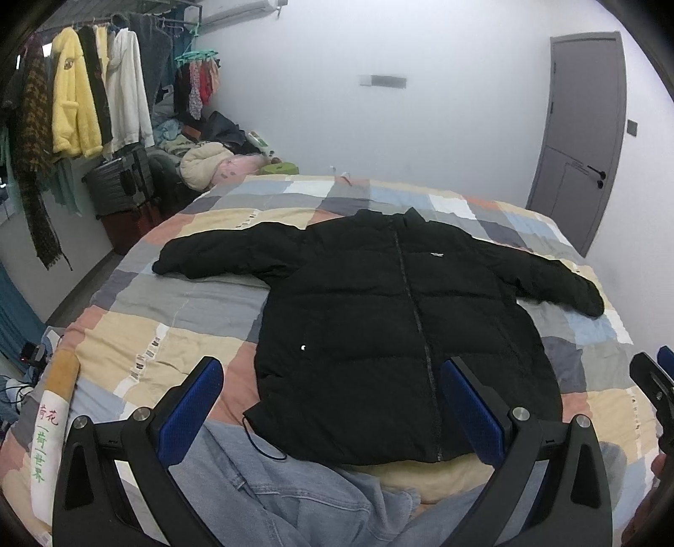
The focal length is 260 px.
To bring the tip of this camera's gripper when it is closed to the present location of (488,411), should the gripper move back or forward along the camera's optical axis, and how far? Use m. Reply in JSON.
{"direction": "back", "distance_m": 0.061}

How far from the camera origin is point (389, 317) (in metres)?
0.486

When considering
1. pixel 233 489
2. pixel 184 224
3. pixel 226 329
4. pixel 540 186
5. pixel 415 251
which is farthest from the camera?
pixel 540 186

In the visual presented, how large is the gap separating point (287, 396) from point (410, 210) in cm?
70.6

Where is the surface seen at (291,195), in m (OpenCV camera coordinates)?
(-0.170, -0.363, 1.025)

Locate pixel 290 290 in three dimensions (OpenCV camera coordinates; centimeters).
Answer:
(-9.3, 1.6, 56.6)

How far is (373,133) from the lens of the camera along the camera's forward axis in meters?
1.818

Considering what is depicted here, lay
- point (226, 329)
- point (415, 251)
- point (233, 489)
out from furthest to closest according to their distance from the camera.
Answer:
1. point (415, 251)
2. point (226, 329)
3. point (233, 489)

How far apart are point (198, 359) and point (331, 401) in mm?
289

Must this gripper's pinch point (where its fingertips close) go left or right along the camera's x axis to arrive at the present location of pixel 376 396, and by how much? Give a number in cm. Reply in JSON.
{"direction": "right", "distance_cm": 6.5}

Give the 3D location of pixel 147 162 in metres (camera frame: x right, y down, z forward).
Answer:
(-1.381, -0.899, 1.411)

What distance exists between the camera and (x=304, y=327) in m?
0.490

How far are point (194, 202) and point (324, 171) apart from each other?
1.351m

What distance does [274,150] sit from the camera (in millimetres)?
2031

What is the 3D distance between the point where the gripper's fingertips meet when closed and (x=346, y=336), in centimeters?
33.3

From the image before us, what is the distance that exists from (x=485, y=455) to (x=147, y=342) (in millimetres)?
638

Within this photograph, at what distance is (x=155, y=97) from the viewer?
949 millimetres

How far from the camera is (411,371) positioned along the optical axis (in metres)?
0.384

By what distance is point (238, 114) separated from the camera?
5.956 ft

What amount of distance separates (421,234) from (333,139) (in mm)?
1601

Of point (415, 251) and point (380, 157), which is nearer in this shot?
point (415, 251)

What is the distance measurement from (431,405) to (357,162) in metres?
2.057

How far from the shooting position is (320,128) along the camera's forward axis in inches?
73.25

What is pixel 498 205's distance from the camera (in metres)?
1.025

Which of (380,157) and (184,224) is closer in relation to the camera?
(184,224)

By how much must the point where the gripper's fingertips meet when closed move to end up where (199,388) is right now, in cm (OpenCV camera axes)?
(-5.3, 0.7, -4.2)

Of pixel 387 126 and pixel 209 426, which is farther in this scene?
pixel 387 126
